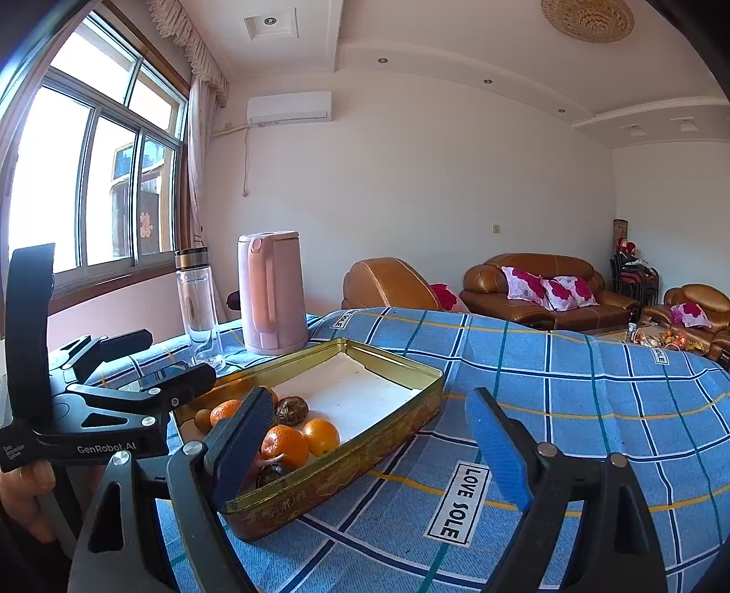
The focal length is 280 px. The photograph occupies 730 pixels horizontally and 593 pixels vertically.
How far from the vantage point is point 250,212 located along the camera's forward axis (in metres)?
2.307

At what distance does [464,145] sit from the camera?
2398 mm

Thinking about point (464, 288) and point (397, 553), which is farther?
point (464, 288)

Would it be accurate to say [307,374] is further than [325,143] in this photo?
No

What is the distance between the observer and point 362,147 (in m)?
2.290

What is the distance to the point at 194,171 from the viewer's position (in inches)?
68.03

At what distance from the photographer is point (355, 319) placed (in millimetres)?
547

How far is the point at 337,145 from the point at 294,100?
2.047 feet

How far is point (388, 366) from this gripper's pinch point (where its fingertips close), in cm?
26.7

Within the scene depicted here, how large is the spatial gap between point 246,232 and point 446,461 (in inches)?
102.10

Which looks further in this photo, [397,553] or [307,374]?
[307,374]

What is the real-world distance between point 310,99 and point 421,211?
1516mm

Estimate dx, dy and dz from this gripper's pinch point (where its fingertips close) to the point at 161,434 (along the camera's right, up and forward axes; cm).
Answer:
(-9.4, -1.7, -3.8)

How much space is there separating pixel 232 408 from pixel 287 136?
265.4 centimetres

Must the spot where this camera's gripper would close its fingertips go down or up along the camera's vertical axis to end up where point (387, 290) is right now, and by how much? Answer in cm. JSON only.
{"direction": "up", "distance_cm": 15.3}

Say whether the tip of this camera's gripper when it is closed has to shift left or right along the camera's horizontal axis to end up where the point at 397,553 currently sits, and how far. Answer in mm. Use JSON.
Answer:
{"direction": "right", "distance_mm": 19}

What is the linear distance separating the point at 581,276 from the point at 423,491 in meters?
3.423

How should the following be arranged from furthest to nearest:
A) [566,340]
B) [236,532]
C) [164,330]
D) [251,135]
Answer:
[251,135] → [164,330] → [566,340] → [236,532]

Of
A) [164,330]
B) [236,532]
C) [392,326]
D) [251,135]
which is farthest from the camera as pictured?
[251,135]

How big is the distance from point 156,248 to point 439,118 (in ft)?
9.407

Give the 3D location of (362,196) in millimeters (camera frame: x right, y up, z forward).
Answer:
(-51, 1083, 2421)

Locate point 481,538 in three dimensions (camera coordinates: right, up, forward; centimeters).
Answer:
(8.5, -16.9, 14.7)

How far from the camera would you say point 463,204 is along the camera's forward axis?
2.560m

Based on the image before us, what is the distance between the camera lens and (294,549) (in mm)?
146

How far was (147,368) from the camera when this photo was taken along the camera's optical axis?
1.285 ft

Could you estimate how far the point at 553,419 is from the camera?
0.896 ft

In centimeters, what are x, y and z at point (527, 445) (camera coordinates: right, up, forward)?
(5.4, -4.5, 7.6)
